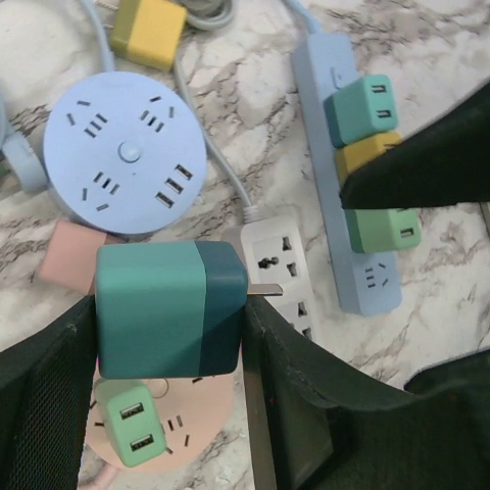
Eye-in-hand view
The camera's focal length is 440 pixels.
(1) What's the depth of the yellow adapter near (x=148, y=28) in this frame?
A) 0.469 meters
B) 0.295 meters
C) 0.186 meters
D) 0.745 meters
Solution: B
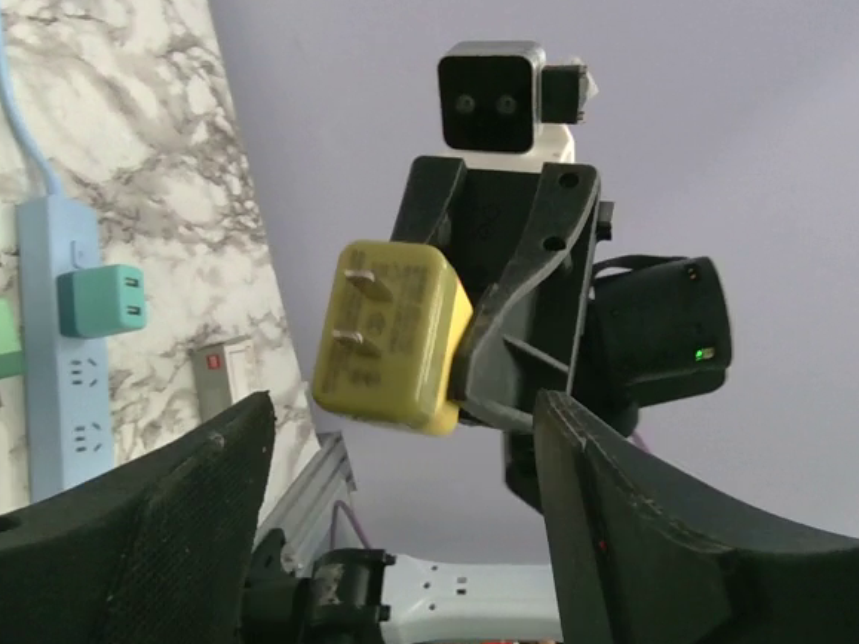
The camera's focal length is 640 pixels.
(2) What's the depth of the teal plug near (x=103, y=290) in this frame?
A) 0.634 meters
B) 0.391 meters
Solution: B
